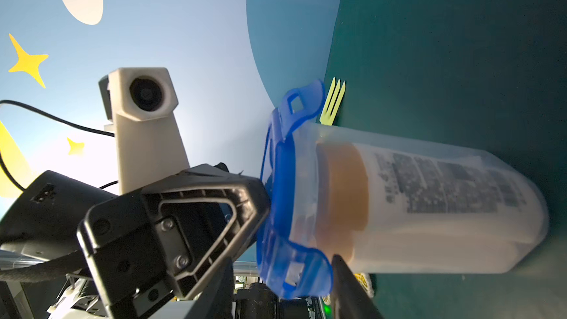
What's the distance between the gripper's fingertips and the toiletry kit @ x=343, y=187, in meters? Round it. approx. 0.04 meters
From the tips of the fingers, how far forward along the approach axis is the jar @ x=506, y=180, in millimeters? approx. 35 millimeters
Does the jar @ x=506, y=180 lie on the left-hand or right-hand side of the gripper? right
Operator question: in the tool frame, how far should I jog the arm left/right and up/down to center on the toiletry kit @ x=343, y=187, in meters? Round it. 0.03 meters to the right, 0.03 meters up
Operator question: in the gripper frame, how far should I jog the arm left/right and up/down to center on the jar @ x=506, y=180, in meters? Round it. 0.12 meters to the right, 0.02 meters up
